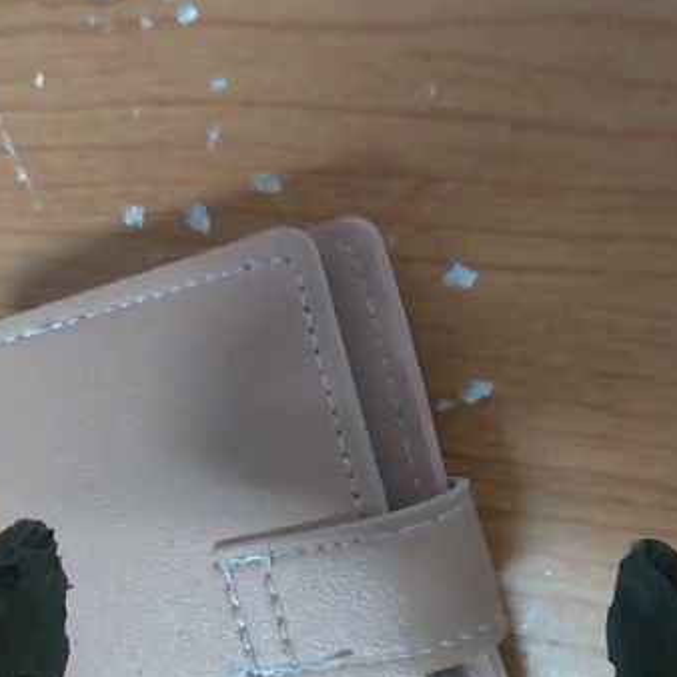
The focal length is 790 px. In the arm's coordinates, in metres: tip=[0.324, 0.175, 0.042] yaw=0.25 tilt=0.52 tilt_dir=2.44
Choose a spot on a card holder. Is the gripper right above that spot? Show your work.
Card holder: pixel (211, 421)
Spot straight below the gripper: (373, 532)
Error right in the image: about -0.024 m
Error up in the image: about 0.013 m
Image right, in the arm's axes = (cos(yaw), sin(yaw)) = (cos(0.25), sin(0.25)) = (0.969, 0.247)
Image up, in the arm's axes = (-sin(yaw), cos(yaw)) = (-0.247, 0.969)
Move = error right * image right + error up * image up = -0.024 * (0.969, 0.247) + 0.013 * (-0.247, 0.969) = (-0.026, 0.007) m
Target = tip + move = (0.324, 0.175) + (-0.026, 0.007) = (0.298, 0.182) m
Distance to move = sqrt((-0.026)^2 + 0.007^2) = 0.027 m
Lined up (within 0.02 m)? 0.027 >= 0.02, so no
